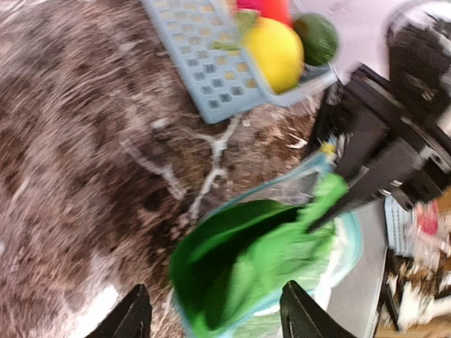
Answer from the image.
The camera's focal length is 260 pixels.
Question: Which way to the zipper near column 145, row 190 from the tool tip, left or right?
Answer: Can't see any zipper.

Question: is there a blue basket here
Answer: Yes.

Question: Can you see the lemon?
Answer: Yes.

